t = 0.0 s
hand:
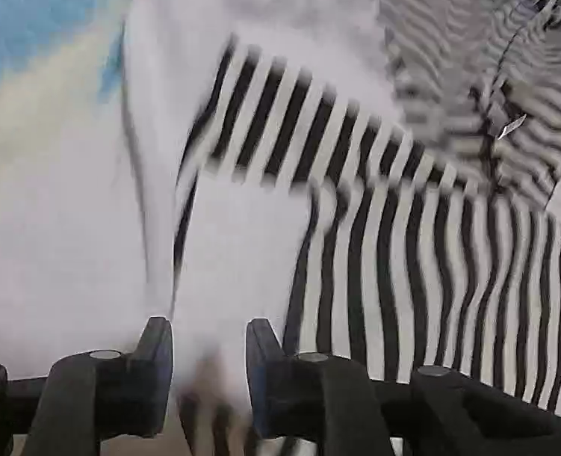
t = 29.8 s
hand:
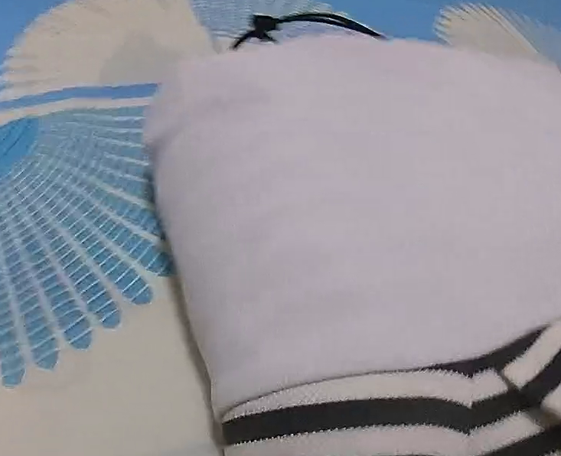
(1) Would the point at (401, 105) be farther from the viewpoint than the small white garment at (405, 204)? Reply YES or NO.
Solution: YES
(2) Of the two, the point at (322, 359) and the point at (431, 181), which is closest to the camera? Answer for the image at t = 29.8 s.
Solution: The point at (322, 359)
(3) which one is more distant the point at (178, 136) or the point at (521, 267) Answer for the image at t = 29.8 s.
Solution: The point at (178, 136)
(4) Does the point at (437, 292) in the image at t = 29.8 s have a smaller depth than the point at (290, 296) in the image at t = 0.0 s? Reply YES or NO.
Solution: YES
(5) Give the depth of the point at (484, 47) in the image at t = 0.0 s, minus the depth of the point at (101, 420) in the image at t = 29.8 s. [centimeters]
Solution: 18.8cm
